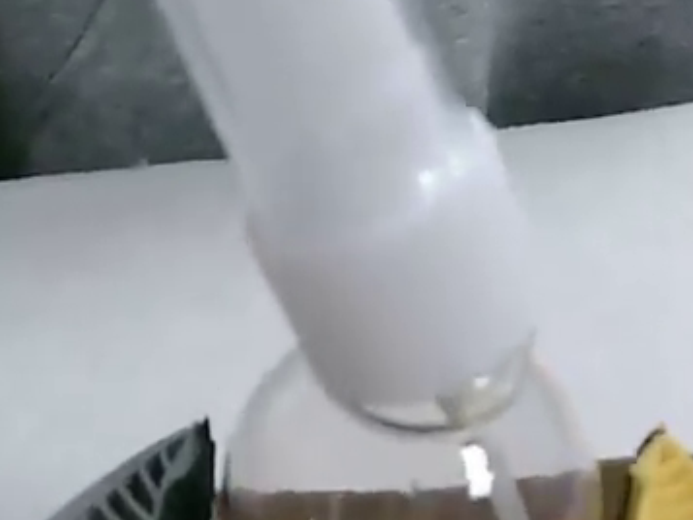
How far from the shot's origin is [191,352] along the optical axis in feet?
0.93

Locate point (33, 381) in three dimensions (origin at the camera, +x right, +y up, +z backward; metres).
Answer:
(-0.099, -0.039, -0.272)

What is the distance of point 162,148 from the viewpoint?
35.7cm

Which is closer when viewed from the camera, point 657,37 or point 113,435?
point 113,435

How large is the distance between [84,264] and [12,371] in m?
0.06

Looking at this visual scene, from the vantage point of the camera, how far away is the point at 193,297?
0.998 ft

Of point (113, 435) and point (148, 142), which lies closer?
point (113, 435)

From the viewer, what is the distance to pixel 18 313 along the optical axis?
296mm

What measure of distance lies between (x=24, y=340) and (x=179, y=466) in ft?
0.63

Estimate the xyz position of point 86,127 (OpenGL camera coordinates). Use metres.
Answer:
(-0.104, 0.053, -0.345)

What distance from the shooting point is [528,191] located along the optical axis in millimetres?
346

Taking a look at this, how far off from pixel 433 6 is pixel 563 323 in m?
0.13

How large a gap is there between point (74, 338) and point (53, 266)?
4.1cm

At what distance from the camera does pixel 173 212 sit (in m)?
0.34

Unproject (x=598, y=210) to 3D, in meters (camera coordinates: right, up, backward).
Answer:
(0.094, 0.018, -0.335)

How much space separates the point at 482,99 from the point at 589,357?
5.36 inches

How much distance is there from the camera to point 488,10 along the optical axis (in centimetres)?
34.6

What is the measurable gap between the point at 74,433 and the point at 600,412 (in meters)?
0.15

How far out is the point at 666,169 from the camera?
35.4 cm

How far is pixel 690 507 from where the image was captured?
4.05 inches
